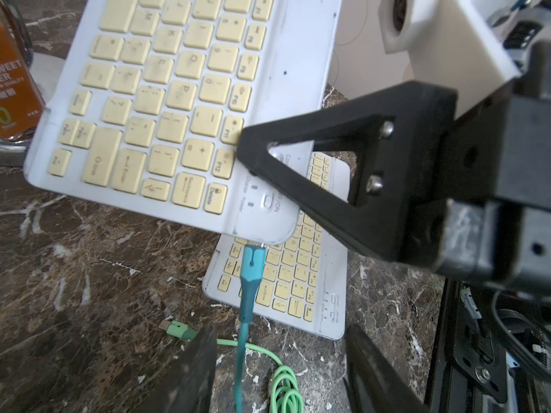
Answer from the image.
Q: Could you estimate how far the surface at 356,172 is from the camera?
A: That's 12.0 cm.
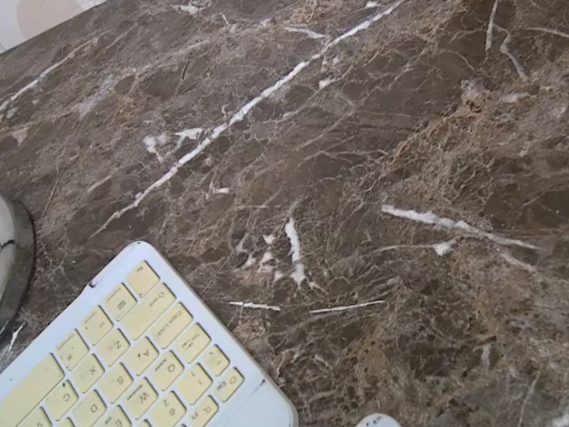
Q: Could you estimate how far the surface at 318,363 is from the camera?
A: That's 21.8 cm.
